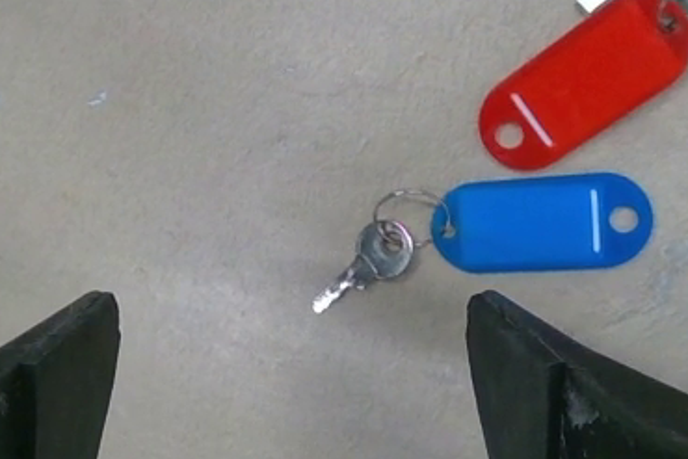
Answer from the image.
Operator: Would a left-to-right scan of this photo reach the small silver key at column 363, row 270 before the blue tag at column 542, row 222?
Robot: Yes
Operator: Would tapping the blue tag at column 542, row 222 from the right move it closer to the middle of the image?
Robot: Yes
